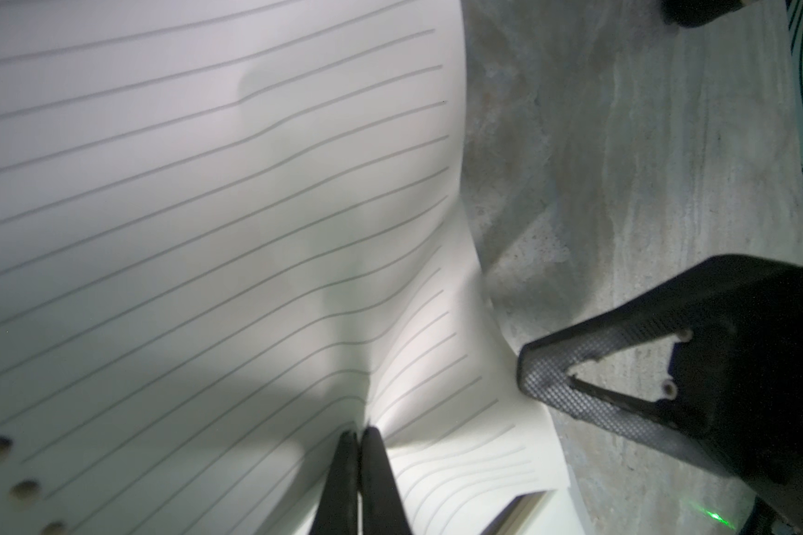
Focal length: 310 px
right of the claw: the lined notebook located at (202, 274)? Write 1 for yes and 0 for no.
0
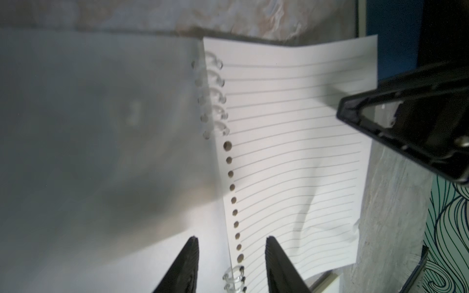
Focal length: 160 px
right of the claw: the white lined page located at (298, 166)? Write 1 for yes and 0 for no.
1
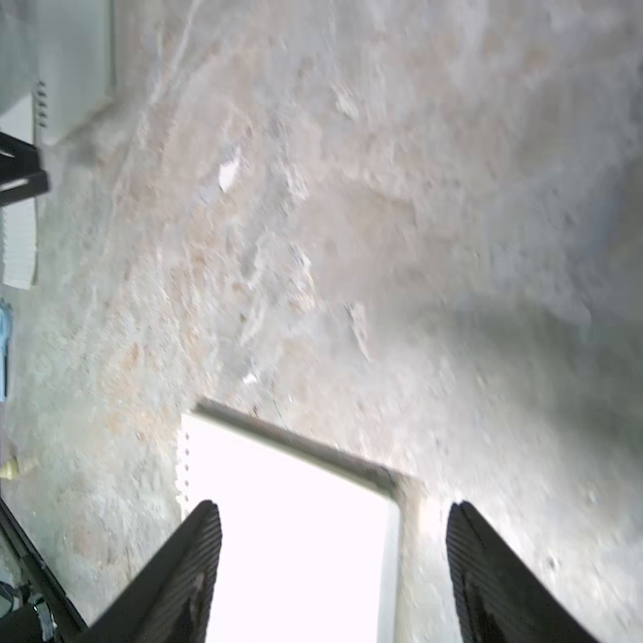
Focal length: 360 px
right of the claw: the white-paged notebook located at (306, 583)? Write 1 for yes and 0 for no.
0
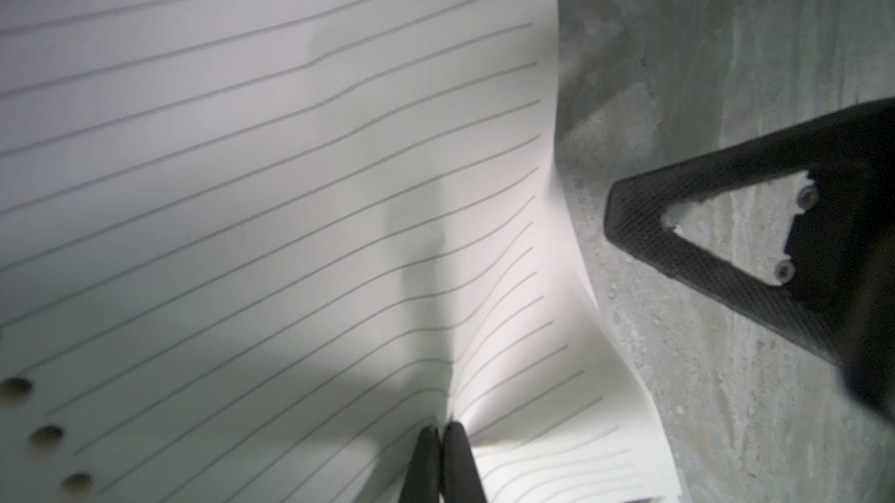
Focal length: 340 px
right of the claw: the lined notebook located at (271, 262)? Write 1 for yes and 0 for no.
0
